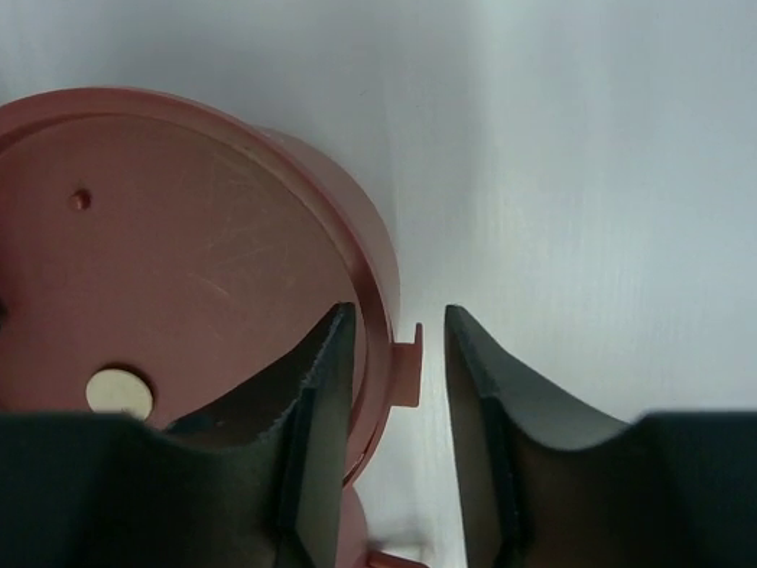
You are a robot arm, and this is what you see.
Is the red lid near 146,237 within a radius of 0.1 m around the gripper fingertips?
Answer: yes
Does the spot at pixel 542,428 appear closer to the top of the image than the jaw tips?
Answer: no
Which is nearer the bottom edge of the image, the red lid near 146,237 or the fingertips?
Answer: the fingertips
